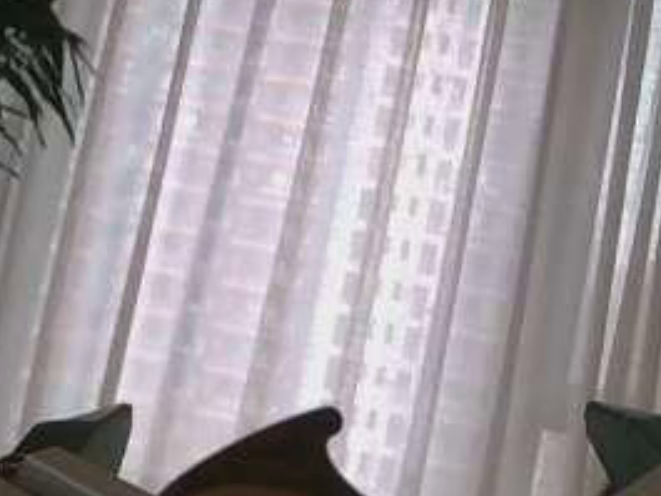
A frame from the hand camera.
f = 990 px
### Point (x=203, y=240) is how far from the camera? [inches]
Around 96.5 in.

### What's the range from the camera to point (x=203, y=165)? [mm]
About 2465 mm.

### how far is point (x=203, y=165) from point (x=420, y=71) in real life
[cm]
About 60.0 cm, straight-line.

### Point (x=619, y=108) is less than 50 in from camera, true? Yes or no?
no

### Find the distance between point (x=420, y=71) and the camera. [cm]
Depth: 248.4 cm.

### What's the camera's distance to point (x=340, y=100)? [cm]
Depth: 247.7 cm.

